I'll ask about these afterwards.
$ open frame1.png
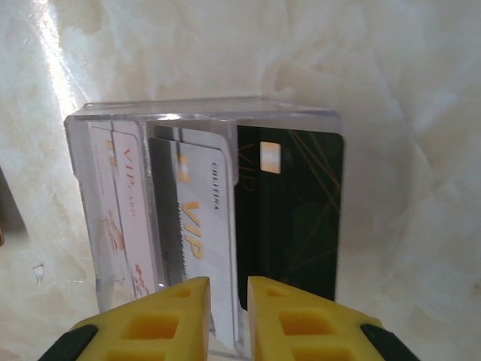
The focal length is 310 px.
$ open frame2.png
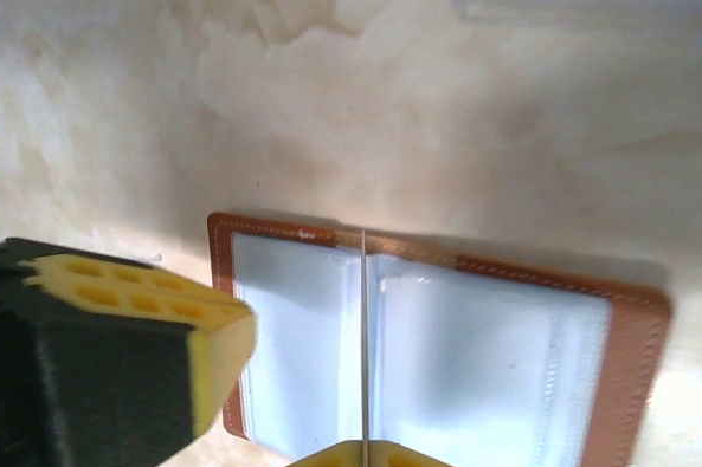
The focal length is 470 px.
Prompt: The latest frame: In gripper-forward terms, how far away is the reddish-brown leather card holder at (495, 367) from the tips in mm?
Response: 47 millimeters more.

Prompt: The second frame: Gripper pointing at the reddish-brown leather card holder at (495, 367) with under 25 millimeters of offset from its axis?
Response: No

